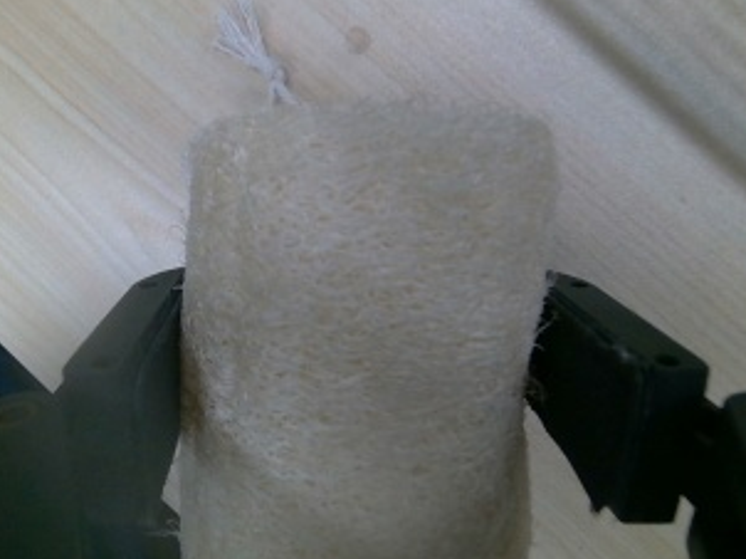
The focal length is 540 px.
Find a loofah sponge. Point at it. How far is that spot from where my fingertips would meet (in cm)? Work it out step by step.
Where the fingertips would meet: pixel (350, 303), depth ≈ 11.2 cm
Loofah sponge: pixel (371, 206), depth ≈ 6.7 cm
Ahead = object depth − fingertip depth = 6.7 − 11.2 = -4.5 cm
Right of the fingertips ≈ -0.1 cm
Down from the fingertips ≈ -1.5 cm
Straight-line distance = √(ahead² + right² + down²) = √((-4.5)² + (-0.1)² + (-1.5)²) = 4.7 cm
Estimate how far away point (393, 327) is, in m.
0.07
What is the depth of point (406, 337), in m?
0.07
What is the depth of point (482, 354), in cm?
7.2
